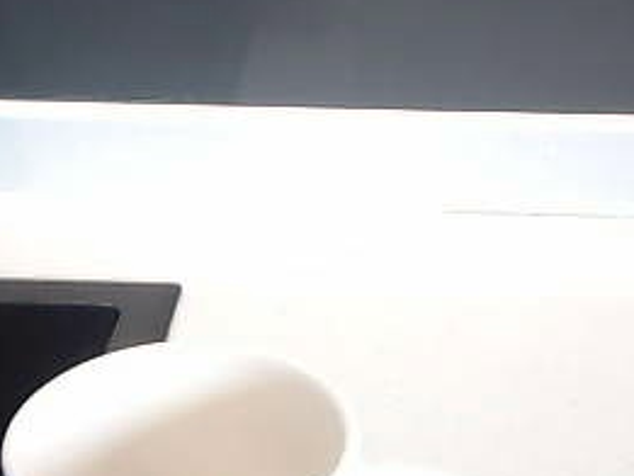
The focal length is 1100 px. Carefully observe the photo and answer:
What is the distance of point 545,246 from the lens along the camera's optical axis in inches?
23.57

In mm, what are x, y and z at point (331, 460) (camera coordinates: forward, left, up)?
(283, -4, -55)

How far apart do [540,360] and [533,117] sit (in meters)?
0.178

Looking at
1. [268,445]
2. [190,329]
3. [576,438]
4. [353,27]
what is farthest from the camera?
[353,27]

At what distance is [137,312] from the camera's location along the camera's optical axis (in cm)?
51.3

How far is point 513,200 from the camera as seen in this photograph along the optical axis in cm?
63.0

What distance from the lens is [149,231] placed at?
601 millimetres

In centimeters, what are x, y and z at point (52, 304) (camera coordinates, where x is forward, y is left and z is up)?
(51.6, 12.3, -3.1)

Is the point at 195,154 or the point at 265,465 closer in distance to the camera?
the point at 265,465

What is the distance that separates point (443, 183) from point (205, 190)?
13.5 centimetres

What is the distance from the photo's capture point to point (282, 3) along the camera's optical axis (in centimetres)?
60.3

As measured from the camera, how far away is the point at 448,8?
60.2 cm

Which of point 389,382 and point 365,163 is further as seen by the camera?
point 365,163

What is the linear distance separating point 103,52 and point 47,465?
1.219 feet

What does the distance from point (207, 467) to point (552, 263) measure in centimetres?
30.7

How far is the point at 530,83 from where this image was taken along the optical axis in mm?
619

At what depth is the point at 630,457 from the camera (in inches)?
16.89

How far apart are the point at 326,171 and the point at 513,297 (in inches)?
5.39

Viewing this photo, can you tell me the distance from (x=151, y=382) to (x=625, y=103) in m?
0.400

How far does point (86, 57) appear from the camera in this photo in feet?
2.029

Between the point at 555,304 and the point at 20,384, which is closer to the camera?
the point at 20,384

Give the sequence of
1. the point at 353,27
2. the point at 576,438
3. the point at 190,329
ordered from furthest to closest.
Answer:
the point at 353,27 > the point at 190,329 > the point at 576,438

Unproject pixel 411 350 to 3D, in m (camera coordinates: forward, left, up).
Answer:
(0.496, -0.042, -0.049)
